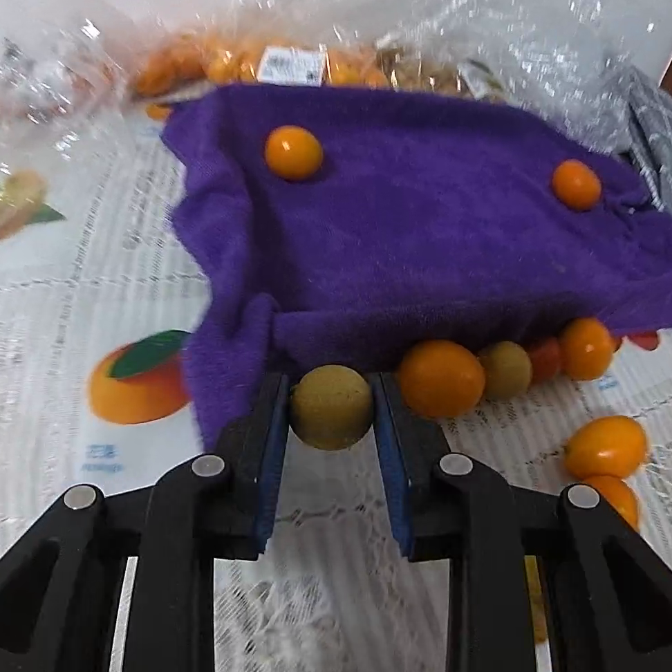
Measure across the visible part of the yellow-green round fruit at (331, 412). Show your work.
True size ≈ 2.4 cm
Endpoints: (331, 365), (331, 451)
Size in the image = 451 - 365 = 86 px
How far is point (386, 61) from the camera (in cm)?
37.4
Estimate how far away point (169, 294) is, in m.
0.20
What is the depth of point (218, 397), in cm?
12.2
